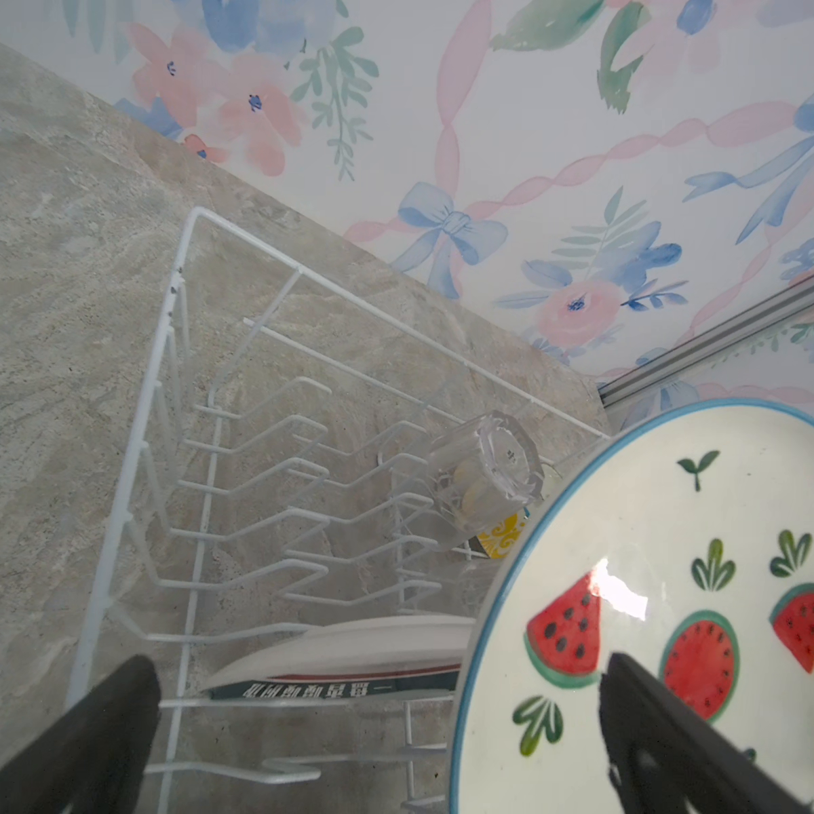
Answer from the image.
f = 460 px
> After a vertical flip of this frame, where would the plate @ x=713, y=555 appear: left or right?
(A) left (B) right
B
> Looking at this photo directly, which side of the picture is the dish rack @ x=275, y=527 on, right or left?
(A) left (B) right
A
